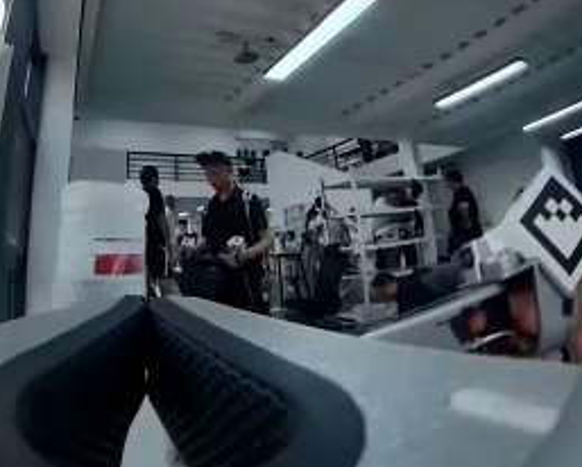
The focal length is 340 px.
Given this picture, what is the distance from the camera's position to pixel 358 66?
397.8cm

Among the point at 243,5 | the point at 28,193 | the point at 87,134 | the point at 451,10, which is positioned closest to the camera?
the point at 28,193

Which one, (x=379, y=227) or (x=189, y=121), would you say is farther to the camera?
(x=379, y=227)

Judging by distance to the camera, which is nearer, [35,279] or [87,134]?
[35,279]

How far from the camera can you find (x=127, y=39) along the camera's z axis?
2.464 meters

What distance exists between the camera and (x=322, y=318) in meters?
4.935

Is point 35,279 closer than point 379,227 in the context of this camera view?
Yes

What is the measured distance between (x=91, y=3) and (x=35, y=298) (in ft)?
6.917

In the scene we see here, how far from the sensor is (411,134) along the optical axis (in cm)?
620.0

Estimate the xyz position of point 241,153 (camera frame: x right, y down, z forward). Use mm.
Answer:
(-705, -1189, 5097)

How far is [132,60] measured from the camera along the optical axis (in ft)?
9.306

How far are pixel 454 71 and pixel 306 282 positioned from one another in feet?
11.095

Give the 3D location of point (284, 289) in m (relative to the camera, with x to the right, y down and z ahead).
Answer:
(-0.082, 0.787, 5.180)

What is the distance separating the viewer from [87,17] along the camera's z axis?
178.4 cm

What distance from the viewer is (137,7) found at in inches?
81.77

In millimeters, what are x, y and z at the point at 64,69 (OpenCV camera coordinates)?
(-1733, -1271, 2065)

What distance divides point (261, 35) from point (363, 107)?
8.997ft

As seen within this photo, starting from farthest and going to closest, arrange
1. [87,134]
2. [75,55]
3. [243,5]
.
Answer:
[87,134] > [243,5] > [75,55]

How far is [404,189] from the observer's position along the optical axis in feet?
19.101

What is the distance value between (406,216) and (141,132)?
167.61 inches

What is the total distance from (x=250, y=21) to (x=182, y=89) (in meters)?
1.496

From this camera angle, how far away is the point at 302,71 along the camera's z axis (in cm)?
384.9

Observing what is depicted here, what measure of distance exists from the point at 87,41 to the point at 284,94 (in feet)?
9.204
